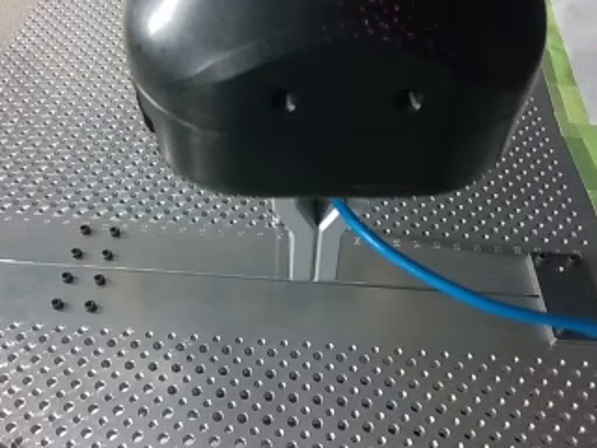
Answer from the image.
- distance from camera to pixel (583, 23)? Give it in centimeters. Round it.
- 90 cm
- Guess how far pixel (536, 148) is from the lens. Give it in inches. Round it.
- 27 in
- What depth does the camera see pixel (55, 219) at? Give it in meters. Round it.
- 0.58 m
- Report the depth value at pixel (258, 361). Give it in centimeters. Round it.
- 48 cm
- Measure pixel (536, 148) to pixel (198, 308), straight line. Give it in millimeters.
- 443 mm
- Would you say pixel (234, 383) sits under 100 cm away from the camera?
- Yep
